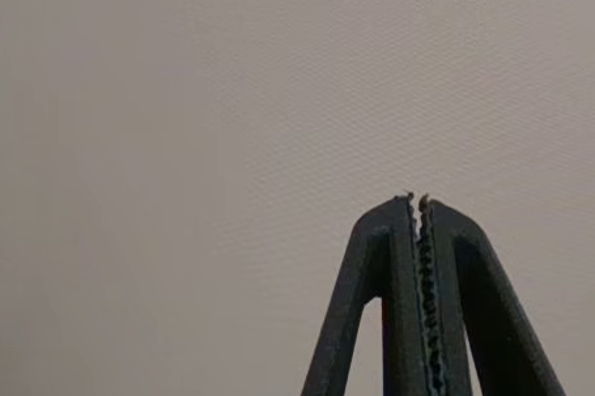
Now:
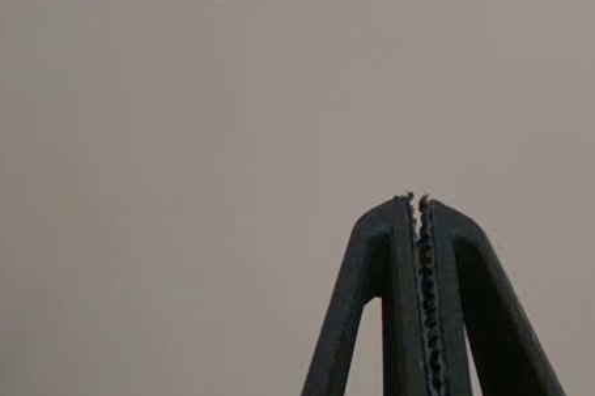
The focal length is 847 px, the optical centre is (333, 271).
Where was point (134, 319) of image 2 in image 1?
[132, 320]
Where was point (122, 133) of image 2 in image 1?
[120, 135]
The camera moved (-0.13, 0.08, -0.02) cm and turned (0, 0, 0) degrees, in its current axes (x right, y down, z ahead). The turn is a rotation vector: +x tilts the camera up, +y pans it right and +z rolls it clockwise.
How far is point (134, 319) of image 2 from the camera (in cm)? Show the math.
Same point in image 1: (132, 320)
Lens distortion: small
With the camera's turn undone = (132, 320) rotated by (0, 0, 0) degrees = (132, 320)
Parallax in x = 132 − 134 = -2 px, too small to triangulate
Estimated depth ≈ 49.6 cm
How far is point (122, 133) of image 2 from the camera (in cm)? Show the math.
Same point in image 1: (120, 135)
Lens distortion: small
With the camera's turn undone = (120, 135) rotated by (0, 0, 0) degrees = (120, 135)
Parallax in x = 120 − 122 = -2 px, too small to triangulate
Estimated depth ≈ 41.2 cm
